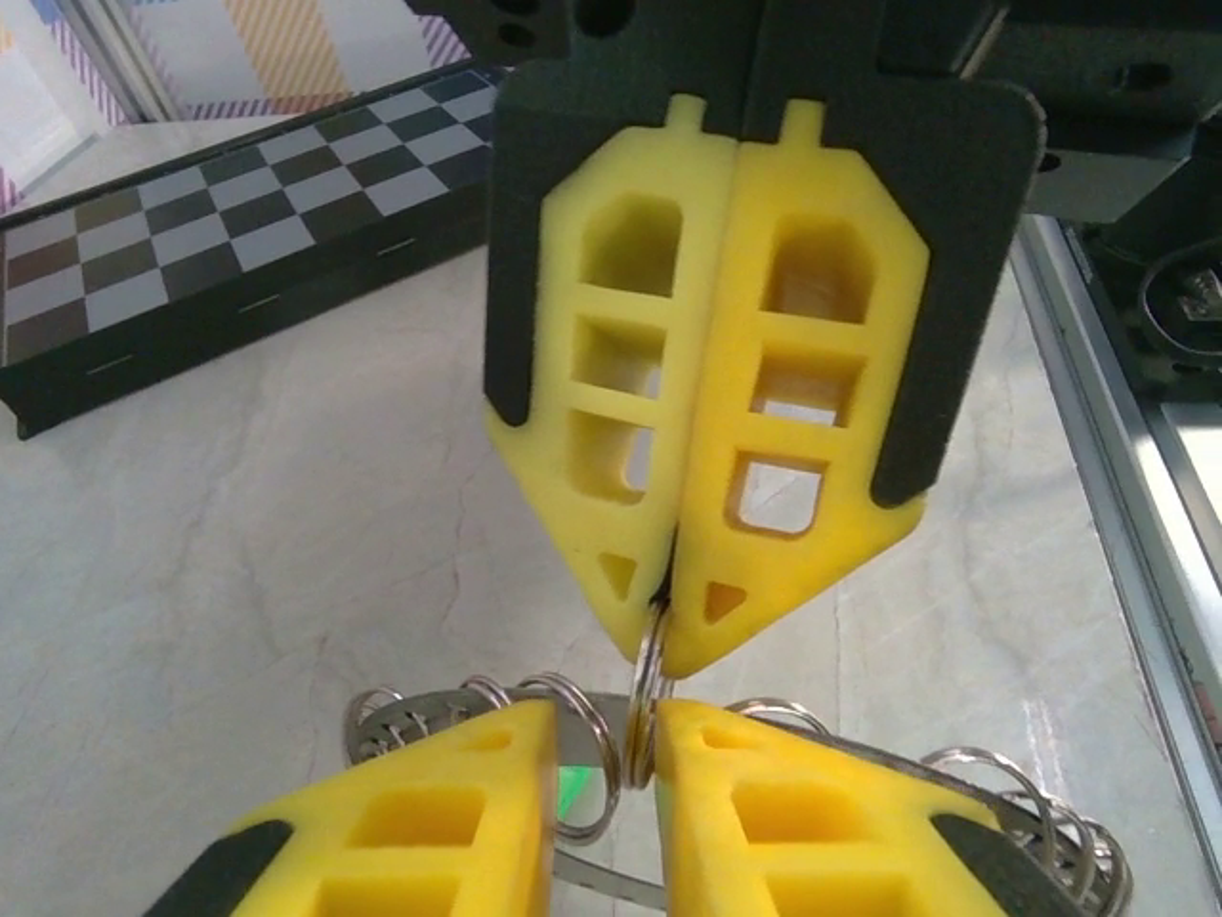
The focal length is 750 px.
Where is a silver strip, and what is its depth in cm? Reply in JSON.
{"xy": [1156, 558], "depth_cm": 25.9}
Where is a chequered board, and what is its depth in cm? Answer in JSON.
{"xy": [86, 268], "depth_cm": 41.6}
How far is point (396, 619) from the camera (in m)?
0.283
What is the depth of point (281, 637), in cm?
28.4
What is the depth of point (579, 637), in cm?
26.8
